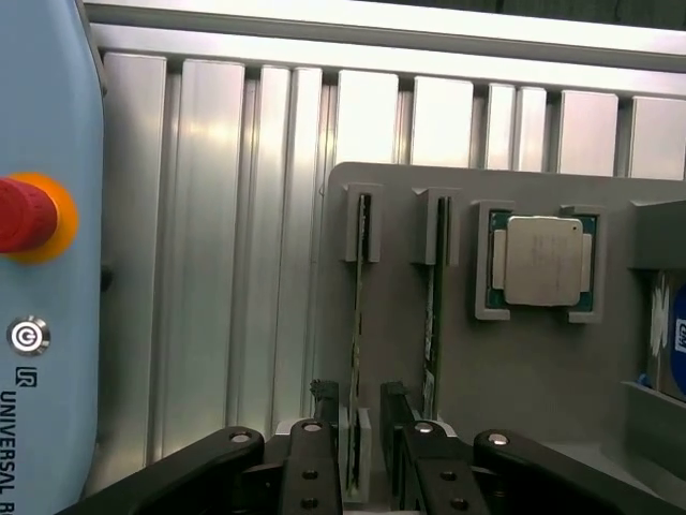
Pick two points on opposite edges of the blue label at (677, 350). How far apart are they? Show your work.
True size ≈ 4.7 cm
Endpoints: (677, 290), (677, 388)
Size in the image = 388 - 290 = 98 px
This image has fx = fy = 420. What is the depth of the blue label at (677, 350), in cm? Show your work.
Distance from the camera = focal length × true size / size in the image = 420 × 4.7 / 98 = 20.1 cm
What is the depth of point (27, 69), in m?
0.172
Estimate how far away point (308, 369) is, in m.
0.221
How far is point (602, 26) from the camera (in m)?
0.225
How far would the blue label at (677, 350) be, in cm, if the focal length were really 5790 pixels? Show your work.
Distance from the camera = focal length × true size / size in the image = 5790 × 4.7 / 98 = 277.7 cm
